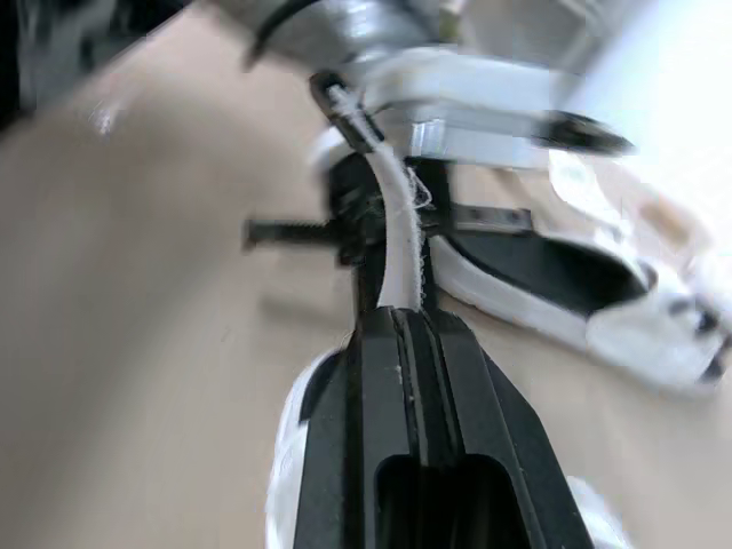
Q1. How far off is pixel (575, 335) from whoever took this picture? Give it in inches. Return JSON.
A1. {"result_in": 10.4}

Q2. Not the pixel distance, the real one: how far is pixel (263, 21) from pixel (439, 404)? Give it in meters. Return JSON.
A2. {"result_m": 0.199}

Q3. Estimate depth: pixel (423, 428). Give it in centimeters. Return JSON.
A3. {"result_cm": 6.0}

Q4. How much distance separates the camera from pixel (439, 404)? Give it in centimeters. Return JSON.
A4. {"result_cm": 6.4}

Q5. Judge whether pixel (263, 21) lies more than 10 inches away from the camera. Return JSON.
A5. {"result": false}

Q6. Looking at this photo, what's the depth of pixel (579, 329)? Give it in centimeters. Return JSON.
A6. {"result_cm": 26.2}

